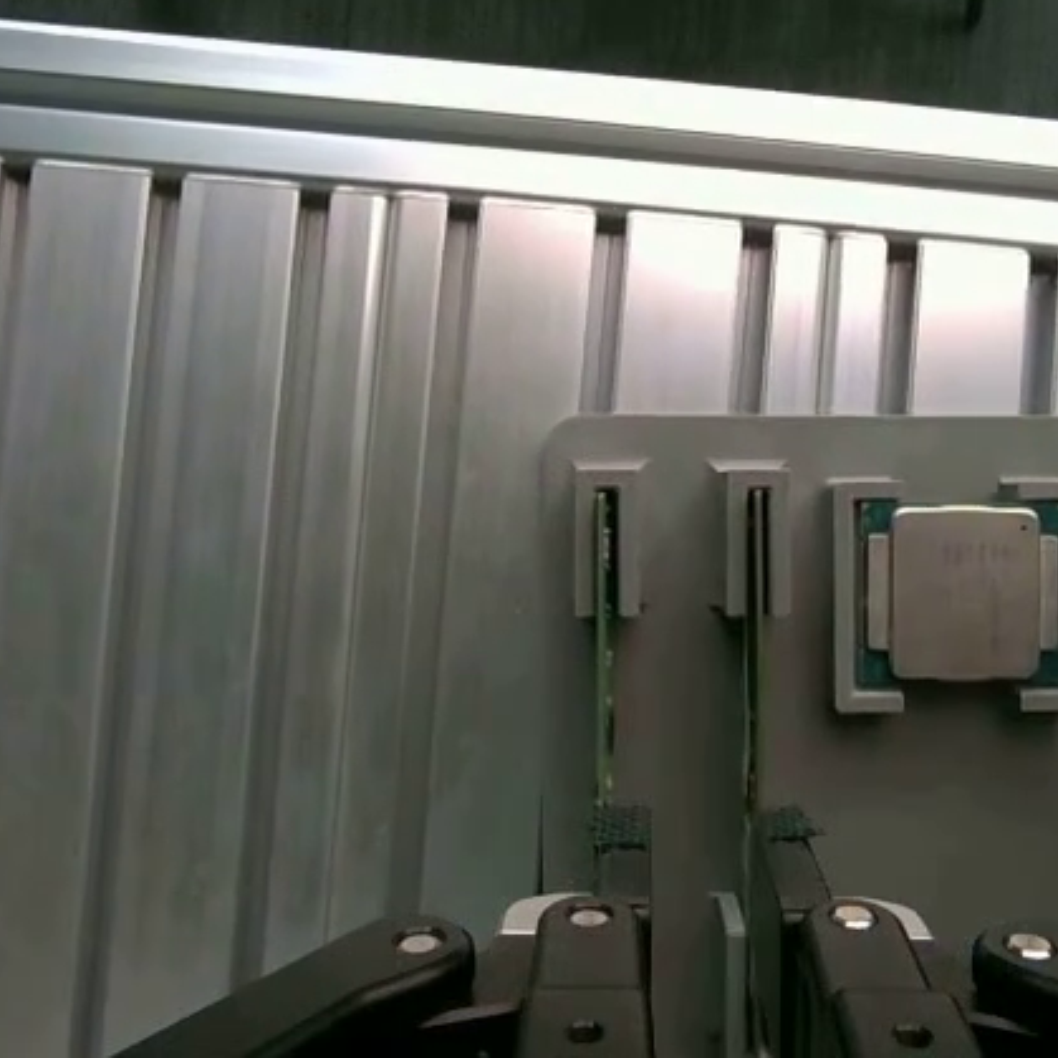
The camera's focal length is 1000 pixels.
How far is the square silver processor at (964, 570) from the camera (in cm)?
24.7
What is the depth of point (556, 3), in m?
1.123
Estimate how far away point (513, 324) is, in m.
0.266
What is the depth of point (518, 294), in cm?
26.6
